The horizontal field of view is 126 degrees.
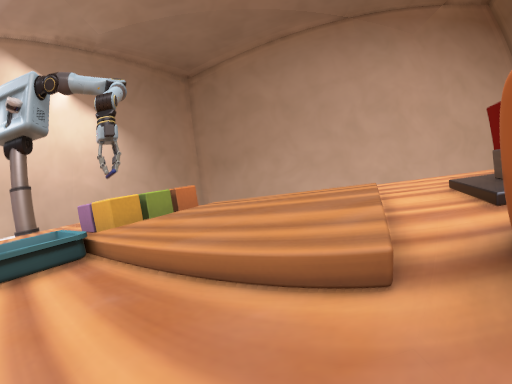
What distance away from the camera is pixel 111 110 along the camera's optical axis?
0.607 meters

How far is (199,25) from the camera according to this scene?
7.006 ft

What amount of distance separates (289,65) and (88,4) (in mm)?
2435

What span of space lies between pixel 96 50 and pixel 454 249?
10.605 feet

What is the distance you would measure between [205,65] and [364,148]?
8.441 feet

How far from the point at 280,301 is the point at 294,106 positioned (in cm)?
291.2

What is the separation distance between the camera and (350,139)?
8.107 ft

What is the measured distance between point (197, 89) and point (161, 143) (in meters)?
1.141

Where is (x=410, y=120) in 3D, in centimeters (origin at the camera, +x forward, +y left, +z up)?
(210.7, -171.3, 79.3)

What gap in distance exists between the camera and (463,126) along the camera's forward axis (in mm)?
1796

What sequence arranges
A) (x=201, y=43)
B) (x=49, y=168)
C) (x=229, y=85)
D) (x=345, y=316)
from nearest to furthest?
(x=345, y=316), (x=49, y=168), (x=201, y=43), (x=229, y=85)

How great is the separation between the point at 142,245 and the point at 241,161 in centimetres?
309.1

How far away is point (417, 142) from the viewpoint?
210.5cm

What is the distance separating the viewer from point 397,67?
2.066 meters

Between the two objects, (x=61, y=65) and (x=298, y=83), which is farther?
(x=298, y=83)

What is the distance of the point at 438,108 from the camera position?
1.919 m

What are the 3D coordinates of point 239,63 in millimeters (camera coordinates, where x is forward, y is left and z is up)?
(3000, 237, 1848)

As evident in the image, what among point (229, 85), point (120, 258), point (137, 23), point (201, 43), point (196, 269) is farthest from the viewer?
point (229, 85)

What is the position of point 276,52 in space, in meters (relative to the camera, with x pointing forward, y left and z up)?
(2.725, -0.274, 1.864)

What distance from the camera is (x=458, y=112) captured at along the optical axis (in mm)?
1801

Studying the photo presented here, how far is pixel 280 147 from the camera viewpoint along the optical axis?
288.8cm

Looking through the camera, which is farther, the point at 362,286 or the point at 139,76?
the point at 139,76

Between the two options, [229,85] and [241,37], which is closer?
[241,37]
